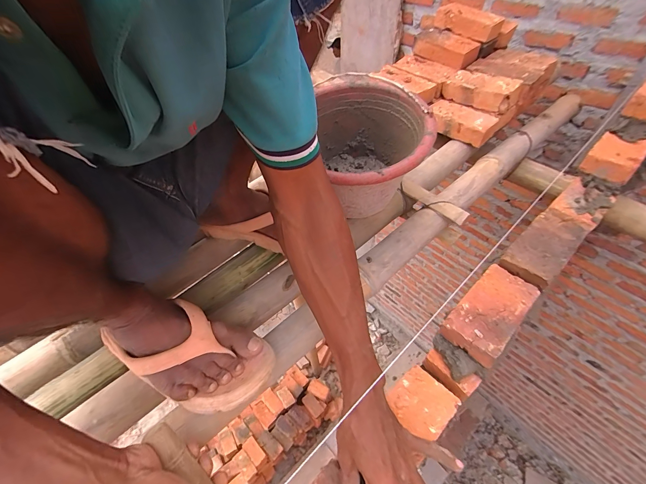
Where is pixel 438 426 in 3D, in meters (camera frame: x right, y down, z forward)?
(0.151, 0.242, 0.387)

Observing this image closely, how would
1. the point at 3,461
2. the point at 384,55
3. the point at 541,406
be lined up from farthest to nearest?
the point at 541,406 > the point at 384,55 > the point at 3,461

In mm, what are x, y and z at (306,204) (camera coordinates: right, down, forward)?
(-17, -40, 312)

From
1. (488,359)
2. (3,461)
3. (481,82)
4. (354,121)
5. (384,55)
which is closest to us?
(3,461)

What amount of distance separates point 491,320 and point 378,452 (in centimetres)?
24.4

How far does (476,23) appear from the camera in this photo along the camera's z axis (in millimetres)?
739

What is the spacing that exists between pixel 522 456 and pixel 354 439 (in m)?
2.438

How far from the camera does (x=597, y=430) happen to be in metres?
1.565

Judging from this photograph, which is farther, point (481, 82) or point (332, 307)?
point (481, 82)

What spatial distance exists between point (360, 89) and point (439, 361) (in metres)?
0.486

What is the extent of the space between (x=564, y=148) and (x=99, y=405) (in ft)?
4.568

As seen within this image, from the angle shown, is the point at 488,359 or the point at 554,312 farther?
the point at 554,312

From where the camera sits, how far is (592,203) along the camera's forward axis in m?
0.580

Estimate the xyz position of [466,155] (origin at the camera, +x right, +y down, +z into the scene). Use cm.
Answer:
(33.9, -20.5, 69.8)

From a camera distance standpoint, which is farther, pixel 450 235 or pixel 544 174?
pixel 544 174

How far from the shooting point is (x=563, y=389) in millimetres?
1592

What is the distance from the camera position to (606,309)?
48.03 inches

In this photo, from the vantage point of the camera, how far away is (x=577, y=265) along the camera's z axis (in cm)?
121.0

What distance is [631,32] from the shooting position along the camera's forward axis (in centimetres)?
79.4

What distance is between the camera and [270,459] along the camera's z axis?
175.0cm

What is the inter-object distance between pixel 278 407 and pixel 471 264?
4.887ft

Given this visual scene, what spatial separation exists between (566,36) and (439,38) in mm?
442

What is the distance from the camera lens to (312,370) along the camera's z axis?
2.274 metres
